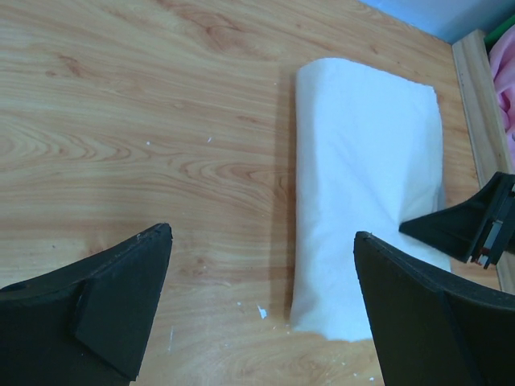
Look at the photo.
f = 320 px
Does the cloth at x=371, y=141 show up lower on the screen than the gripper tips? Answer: no
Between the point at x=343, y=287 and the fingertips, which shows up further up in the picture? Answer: the fingertips
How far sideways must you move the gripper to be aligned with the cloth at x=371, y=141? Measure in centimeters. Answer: right by 12.7 cm
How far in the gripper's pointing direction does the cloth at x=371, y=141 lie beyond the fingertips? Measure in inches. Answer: around 8.5 in
